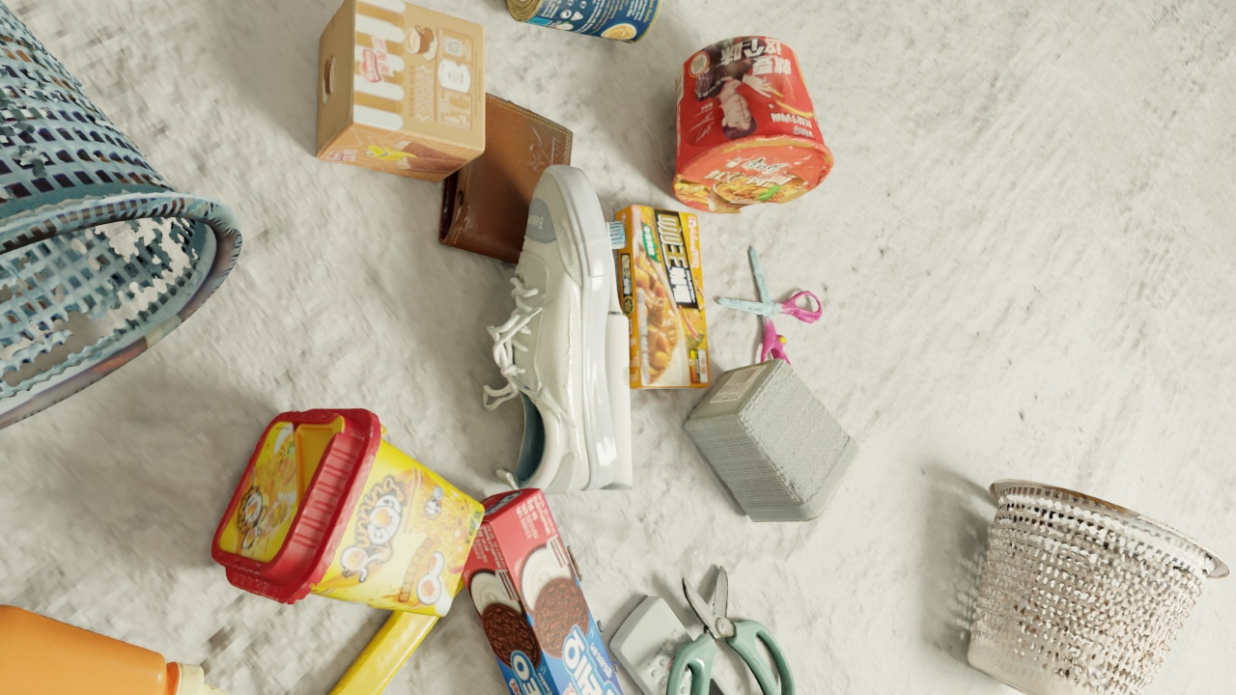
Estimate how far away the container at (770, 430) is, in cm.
76.3
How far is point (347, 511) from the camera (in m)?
0.490
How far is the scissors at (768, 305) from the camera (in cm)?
83.8
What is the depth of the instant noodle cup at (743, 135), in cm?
76.8
